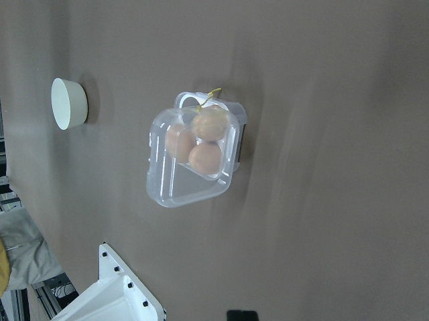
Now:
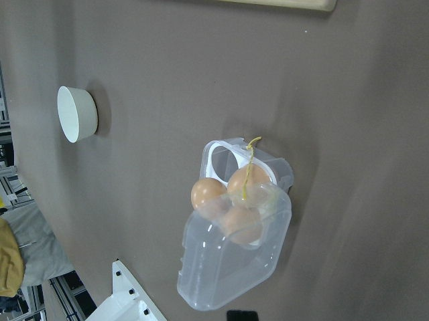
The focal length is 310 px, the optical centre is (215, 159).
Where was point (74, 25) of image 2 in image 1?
[68, 27]
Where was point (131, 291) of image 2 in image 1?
[116, 269]
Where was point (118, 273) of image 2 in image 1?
[104, 254]
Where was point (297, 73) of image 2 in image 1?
[245, 30]
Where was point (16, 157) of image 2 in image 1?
[8, 167]
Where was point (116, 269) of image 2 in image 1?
[103, 250]
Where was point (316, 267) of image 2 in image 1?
[268, 191]
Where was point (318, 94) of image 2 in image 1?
[260, 43]
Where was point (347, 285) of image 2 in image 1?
[291, 200]
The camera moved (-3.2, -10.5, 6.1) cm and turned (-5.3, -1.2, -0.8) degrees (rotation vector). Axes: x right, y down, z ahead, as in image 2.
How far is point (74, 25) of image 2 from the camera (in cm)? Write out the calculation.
In image 1: (68, 27)
Lens distortion: small
Corrected for the turn = (68, 27) rotated by (5.3, 1.2, 0.8) degrees = (72, -9)
Parallax in y = -9 − 25 = -34 px
Pixels from centre = -9 − 159 = -168 px
Depth = (focal length × move down − pixels from centre × move ahead) ÷ parallax = (310 × (-10.5) − (-168) × 6.1) ÷ (-34) = (-3255 − (-1024.8)) ÷ (-34) = -2230.2 ÷ (-34) = 65.6 cm
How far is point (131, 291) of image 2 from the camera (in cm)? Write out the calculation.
In image 1: (116, 269)
Lens distortion: small
Corrected for the turn = (116, 269) rotated by (5.3, 1.2, 0.8) degrees = (124, 236)
Parallax in y = 236 − 291 = -55 px
Pixels from centre = 236 − 159 = 77 px
Depth = (focal length × move down − pixels from centre × move ahead) ÷ parallax = (310 × (-10.5) − 77 × 6.1) ÷ (-55) = (-3255 − 469.7) ÷ (-55) = -3724.7 ÷ (-55) = 67.7 cm
